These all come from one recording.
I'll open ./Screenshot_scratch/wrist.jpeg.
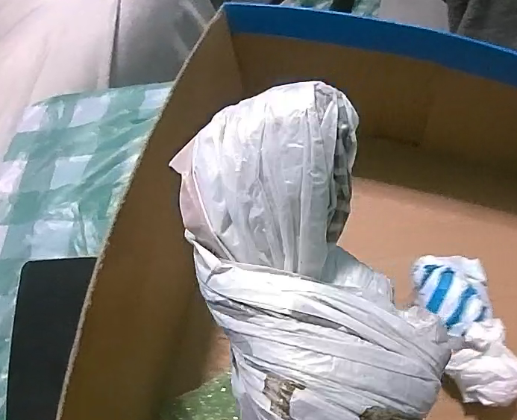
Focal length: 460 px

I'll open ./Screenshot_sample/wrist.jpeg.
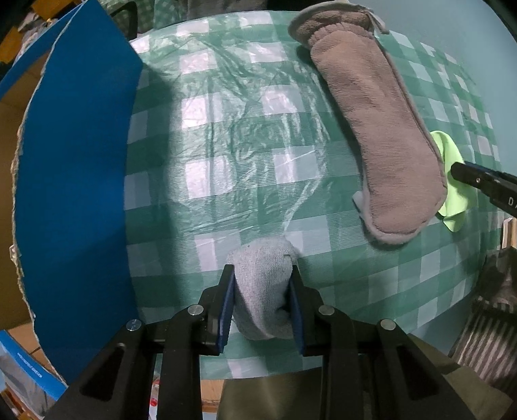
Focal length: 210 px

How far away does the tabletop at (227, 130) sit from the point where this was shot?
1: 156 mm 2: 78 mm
1
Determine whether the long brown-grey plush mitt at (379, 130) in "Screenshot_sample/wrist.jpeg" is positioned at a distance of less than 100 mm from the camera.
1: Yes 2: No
2
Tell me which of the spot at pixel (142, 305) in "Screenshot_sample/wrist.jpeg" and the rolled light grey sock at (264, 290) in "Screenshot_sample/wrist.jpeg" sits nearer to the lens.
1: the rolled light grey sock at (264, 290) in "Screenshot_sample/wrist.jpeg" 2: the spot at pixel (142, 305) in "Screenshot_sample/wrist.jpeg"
1
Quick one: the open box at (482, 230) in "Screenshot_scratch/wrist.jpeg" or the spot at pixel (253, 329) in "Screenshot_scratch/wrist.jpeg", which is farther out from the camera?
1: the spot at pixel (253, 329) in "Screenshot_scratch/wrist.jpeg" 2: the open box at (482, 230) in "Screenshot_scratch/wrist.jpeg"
2
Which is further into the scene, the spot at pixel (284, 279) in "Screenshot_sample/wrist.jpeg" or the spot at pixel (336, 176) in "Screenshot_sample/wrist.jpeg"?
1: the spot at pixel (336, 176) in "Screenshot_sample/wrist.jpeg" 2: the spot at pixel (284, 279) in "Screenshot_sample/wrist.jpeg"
1
